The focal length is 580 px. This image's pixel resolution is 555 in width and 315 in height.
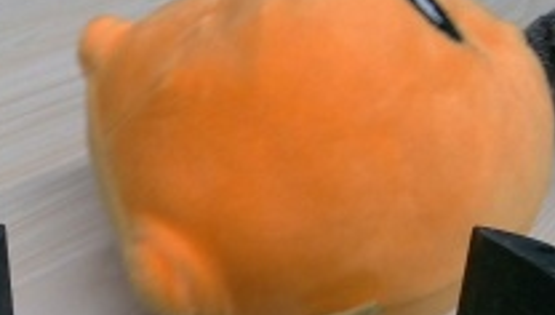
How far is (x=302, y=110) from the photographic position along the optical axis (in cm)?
14.1

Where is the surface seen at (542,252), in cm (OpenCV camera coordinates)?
(3.8, 1.4, 9.1)

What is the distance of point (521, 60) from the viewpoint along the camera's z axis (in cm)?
17.5

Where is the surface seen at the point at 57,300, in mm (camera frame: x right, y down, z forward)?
(-78, 50, 194)

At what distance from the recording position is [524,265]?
0.088 m

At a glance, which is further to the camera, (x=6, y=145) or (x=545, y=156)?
(x=6, y=145)

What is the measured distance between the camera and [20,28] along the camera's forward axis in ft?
1.113

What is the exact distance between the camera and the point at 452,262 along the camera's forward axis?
0.506 ft

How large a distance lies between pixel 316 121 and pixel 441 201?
0.037m

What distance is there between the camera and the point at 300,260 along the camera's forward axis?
139 millimetres

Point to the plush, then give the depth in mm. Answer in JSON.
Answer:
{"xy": [318, 150], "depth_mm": 140}

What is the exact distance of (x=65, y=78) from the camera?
304 mm

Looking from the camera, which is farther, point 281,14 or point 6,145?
point 6,145

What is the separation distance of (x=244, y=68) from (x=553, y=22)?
226 mm

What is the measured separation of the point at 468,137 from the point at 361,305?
0.049 metres

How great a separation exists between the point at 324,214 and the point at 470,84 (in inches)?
1.97

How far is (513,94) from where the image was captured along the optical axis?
0.164 metres
